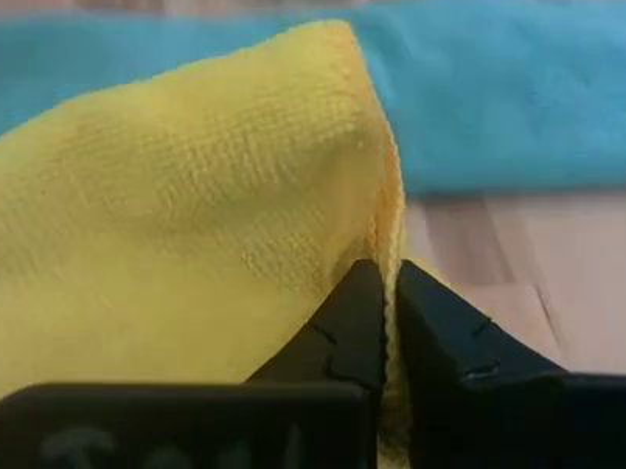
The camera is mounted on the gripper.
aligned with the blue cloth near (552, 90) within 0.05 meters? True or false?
false
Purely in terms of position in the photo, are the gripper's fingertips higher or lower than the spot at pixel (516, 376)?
higher
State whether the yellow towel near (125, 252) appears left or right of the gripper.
left
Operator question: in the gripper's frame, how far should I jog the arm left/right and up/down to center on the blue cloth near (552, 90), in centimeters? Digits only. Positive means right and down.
8.2, -2.2
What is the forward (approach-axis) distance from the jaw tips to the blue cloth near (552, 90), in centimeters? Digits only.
11.4
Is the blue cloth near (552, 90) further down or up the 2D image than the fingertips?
up
